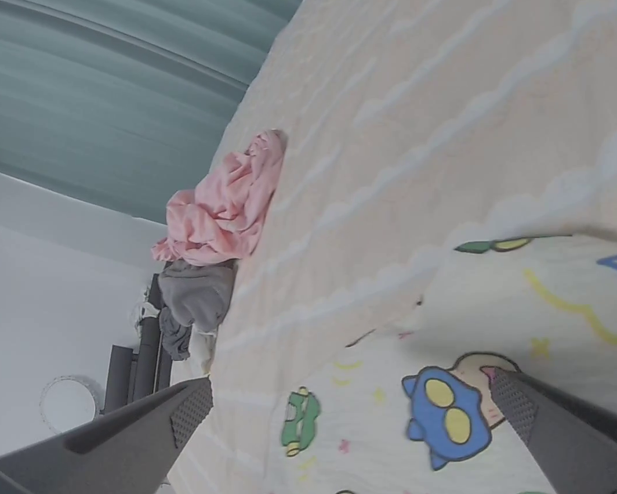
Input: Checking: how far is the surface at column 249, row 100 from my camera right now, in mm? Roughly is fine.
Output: Approximately 1037 mm.
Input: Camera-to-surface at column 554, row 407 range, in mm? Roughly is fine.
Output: Approximately 54 mm.
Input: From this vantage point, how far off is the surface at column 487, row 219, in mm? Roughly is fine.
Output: Approximately 132 mm.
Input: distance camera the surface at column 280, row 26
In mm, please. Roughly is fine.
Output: Approximately 1182 mm.
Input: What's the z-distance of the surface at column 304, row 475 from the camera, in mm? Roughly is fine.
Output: Approximately 162 mm.
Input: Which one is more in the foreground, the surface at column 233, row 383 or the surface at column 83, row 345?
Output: The surface at column 233, row 383.
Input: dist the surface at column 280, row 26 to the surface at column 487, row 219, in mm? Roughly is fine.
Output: Approximately 1461 mm.
